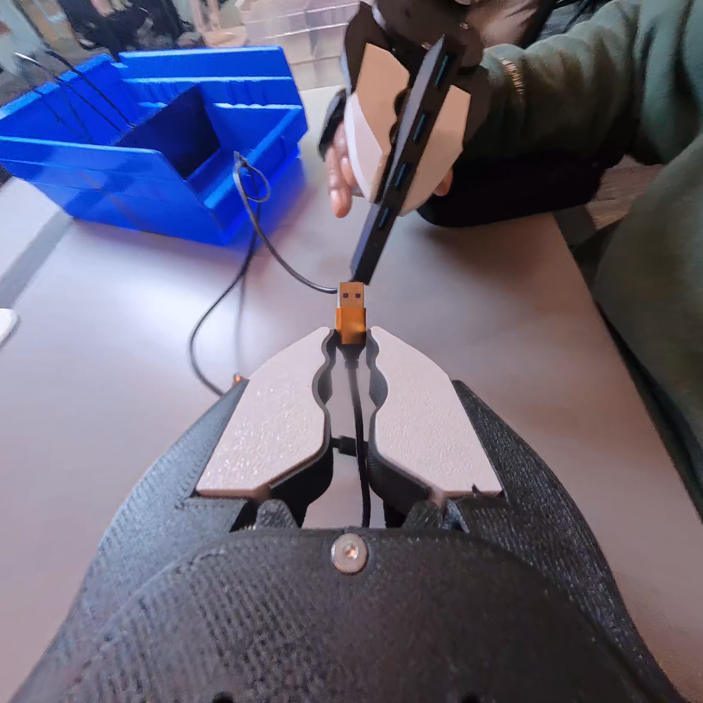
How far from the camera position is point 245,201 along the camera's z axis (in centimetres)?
26.6

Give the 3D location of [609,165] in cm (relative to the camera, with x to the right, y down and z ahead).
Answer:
(27.1, -19.5, 31.0)

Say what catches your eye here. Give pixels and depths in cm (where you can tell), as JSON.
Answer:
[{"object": "orange-collared usb plug", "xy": [351, 304], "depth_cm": 13.7}, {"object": "long black hub", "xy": [395, 171], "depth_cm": 14.0}, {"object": "blue bin", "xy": [159, 152]}]

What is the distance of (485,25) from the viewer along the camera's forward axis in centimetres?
72.0

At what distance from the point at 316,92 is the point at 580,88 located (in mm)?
413

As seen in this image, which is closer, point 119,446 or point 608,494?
point 608,494

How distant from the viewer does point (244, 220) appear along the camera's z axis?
1.080 feet

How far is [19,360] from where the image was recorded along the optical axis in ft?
0.91

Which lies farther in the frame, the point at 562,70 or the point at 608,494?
the point at 562,70

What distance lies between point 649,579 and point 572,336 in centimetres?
14.4

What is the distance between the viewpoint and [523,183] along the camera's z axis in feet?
0.93

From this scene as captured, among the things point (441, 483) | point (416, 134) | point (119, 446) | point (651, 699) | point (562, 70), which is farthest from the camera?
point (562, 70)

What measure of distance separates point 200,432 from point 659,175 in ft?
1.05

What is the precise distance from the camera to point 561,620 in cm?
4.3

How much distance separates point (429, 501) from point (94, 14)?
386.7cm

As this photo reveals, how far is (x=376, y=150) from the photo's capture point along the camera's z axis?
148 mm

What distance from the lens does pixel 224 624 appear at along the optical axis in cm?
4.2

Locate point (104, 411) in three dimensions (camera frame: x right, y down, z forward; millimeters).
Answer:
(-199, 48, 238)
